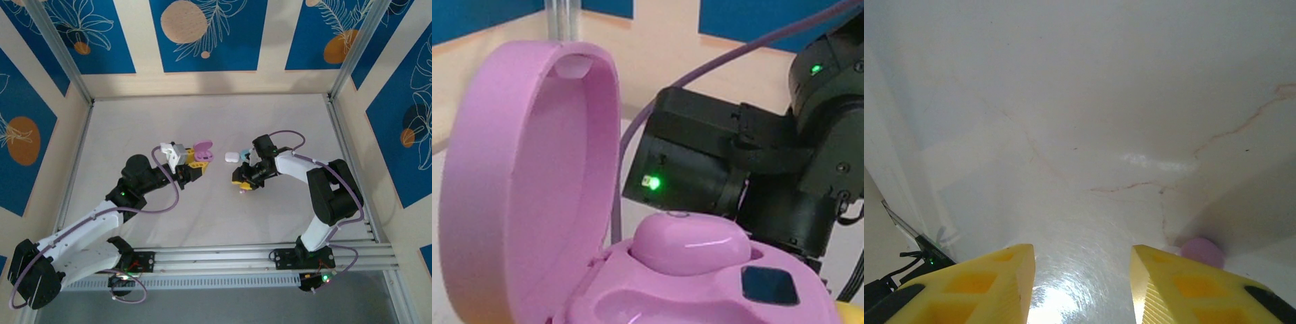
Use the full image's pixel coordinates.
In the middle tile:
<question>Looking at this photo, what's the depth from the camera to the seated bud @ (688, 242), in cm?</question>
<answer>approximately 8.7 centimetres</answer>
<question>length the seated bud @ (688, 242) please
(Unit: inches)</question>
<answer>approximately 0.7 inches</answer>
